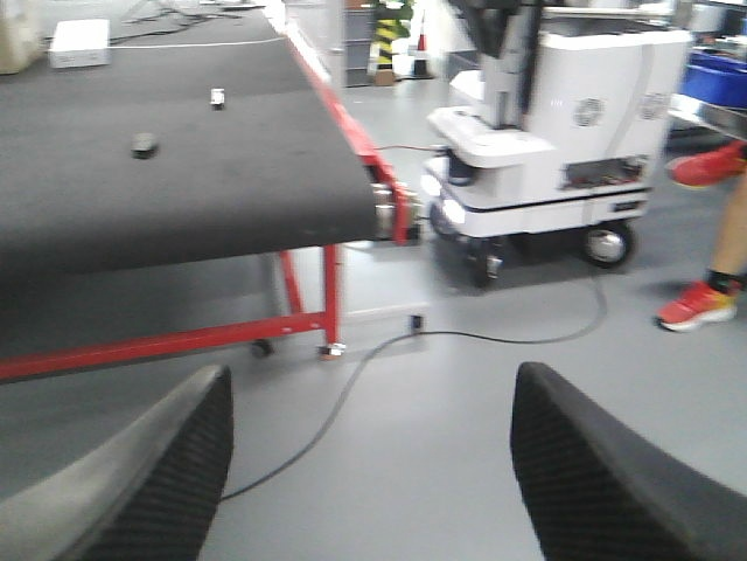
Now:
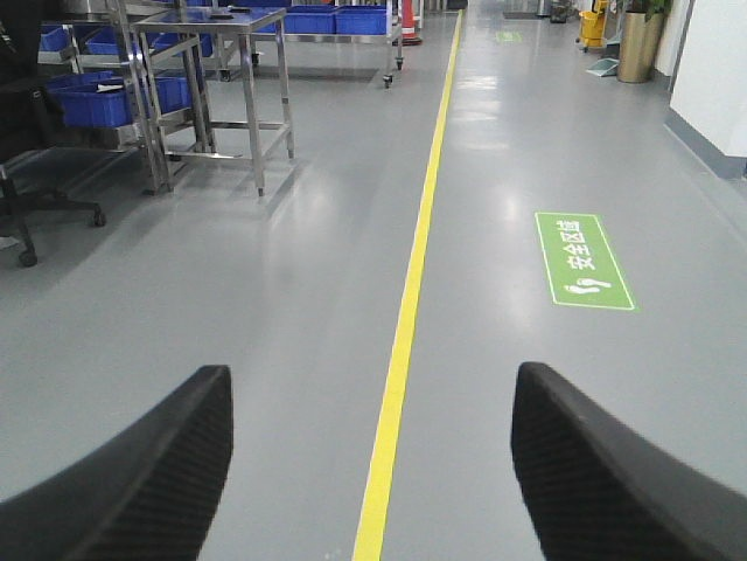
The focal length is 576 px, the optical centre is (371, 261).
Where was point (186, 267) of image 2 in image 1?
hidden
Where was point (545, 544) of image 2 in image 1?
on the gripper
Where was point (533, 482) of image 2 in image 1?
on the gripper
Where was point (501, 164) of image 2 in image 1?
hidden
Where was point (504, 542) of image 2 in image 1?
[514, 543]
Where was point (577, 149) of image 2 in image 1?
hidden
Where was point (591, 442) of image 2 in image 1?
on the gripper
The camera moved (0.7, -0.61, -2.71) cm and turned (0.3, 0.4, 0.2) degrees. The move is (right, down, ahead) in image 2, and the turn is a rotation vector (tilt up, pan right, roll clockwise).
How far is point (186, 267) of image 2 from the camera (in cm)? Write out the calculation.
Same point in image 1: hidden, so can't triangulate
Estimated depth ≈ 222.9 cm
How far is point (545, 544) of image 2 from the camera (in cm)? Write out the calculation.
Same point in image 1: it moves with the camera, so can't triangulate
Estimated depth ≈ 10.3 cm
